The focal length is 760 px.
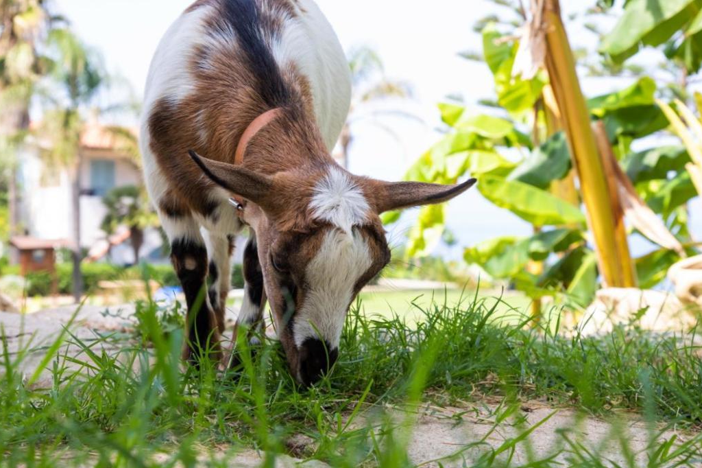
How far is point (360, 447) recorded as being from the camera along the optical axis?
7.16 feet

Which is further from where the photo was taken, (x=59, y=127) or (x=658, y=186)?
(x=59, y=127)

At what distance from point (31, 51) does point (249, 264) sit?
38.6m

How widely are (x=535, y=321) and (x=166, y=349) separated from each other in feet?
8.77

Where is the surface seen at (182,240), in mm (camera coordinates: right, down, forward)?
(-913, 35, 4101)

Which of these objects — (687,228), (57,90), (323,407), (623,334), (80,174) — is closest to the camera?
(323,407)

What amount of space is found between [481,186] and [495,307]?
5.86m

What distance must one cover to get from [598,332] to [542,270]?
28.7 ft

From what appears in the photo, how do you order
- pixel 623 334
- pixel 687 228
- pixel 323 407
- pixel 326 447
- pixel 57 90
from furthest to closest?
pixel 57 90, pixel 687 228, pixel 623 334, pixel 323 407, pixel 326 447

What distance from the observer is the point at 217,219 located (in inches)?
154

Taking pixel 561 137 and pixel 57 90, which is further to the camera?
pixel 57 90

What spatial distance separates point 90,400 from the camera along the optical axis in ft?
8.27

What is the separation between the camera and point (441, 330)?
3.20 meters

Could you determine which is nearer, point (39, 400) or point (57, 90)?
point (39, 400)

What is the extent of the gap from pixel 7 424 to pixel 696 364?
2.64 meters

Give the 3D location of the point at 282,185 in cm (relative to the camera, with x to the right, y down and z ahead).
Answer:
(-27, -19, 295)

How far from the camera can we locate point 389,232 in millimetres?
3269

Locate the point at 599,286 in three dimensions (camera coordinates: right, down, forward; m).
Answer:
(3.38, 0.71, 10.42)

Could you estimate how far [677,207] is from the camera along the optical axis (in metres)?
10.2

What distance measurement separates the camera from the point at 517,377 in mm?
3111

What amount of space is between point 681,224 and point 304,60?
8653 millimetres

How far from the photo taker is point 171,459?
185cm

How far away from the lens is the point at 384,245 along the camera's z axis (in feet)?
9.51
